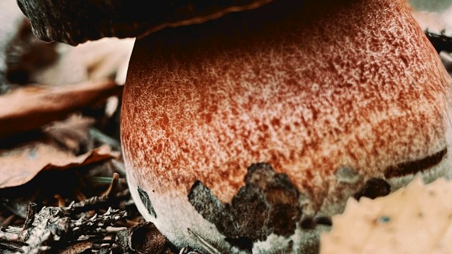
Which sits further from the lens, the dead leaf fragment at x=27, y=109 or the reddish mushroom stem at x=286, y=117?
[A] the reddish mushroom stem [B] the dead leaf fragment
[B]
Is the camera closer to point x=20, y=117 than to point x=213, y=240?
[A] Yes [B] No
[B]
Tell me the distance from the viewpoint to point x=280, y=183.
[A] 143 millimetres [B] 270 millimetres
[A]
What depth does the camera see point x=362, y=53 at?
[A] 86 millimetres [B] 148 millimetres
[B]
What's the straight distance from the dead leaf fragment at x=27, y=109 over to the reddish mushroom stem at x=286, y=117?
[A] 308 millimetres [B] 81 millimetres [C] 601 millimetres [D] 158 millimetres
[B]
